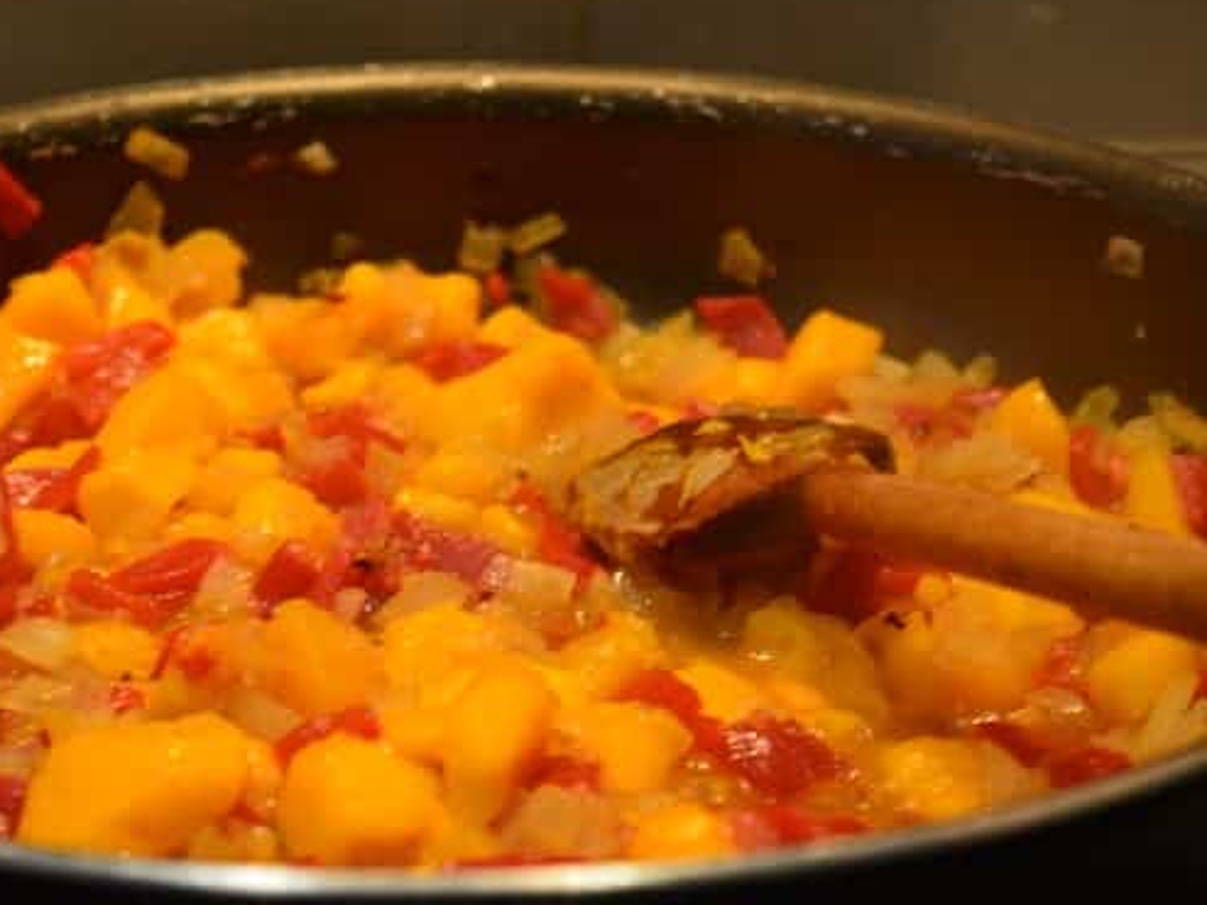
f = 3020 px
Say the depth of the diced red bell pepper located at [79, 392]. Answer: around 18.3 in
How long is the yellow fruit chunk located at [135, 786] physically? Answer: around 1.1 in
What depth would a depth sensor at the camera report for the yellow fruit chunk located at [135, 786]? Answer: around 14.1 in
